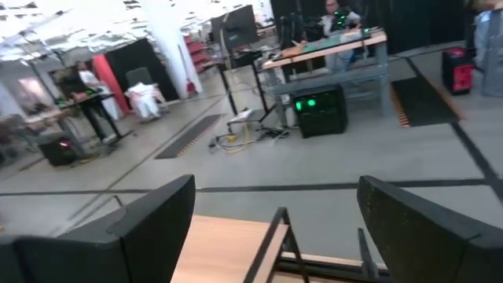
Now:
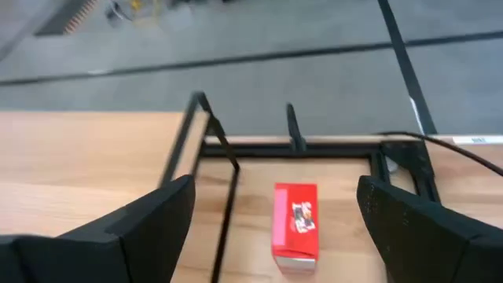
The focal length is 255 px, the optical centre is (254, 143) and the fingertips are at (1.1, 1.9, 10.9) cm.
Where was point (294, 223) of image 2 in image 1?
out of view
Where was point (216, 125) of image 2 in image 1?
[293, 237]
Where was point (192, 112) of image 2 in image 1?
[276, 222]
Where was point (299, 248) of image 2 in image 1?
out of view
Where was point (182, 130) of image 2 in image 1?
[267, 236]
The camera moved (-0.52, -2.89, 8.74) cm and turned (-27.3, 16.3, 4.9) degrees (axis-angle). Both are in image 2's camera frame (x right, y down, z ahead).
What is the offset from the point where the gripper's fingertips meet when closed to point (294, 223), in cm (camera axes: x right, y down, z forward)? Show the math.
Match in image 1: out of view, so can't triangulate
Depth ≈ 24.2 cm
Right of the camera = (x - centre x) * depth / focal length = (294 - 254) * 24.2 / 255 = 3.8 cm
Down from the camera = (y - centre y) * depth / focal length = (223 - 143) * 24.2 / 255 = 7.6 cm
Offset = (right, down, depth) - fingertips = (3.8, 7.6, 24.2) - (1.1, 1.9, 10.9) = (2.7, 5.7, 13.3) cm
Is that point where the fingertips would close? no
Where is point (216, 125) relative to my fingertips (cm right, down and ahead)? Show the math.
Match in image 1: (293, 237)
Lens distortion: small
Without the rotation = (293, 237) rotated by (27.3, -16.3, -4.9) degrees = (221, 110)
Parallax in y = 110 - 125 = -15 px
Pixels from centre = 110 - 143 = -33 px
Depth = (focal length * move down - pixels from centre * move ahead) / parallax = (255 * (-2.89) - (-33) * 8.74) / (-15) = (-736.95 - (-288.42)) / (-15) = -448.53 / (-15) = 29.9 cm
Right of the camera = (x - centre x) * depth / focal length = (216 - 254) * 29.9 / 255 = -4.5 cm
Down from the camera = (y - centre y) * depth / focal length = (125 - 143) * 29.9 / 255 = -2.1 cm
Offset = (right, down, depth) - fingertips = (-4.5, -2.1, 29.9) - (1.1, 1.9, 10.9) = (-5.6, -4.0, 19.0) cm
Is that point where the fingertips would close? no
